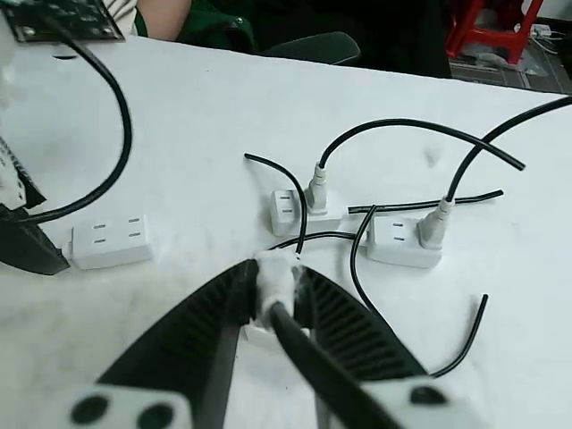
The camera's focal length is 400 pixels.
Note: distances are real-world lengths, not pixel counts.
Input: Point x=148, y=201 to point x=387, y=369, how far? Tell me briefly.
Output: Straight-line distance, point x=148, y=201 to point x=387, y=369: 25.6 cm.
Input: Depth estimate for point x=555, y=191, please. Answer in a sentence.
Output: Relative to the camera, point x=555, y=191 sits at a depth of 32.9 cm.
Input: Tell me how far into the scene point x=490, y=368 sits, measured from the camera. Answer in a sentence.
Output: Relative to the camera, point x=490, y=368 sits at a depth of 24.4 cm.
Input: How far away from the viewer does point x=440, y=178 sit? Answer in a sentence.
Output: From the viewpoint of this photo, point x=440, y=178 is 33.3 cm away.
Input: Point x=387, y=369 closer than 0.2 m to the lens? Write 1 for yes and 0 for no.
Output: 1
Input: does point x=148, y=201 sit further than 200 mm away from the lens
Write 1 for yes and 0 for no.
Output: 1
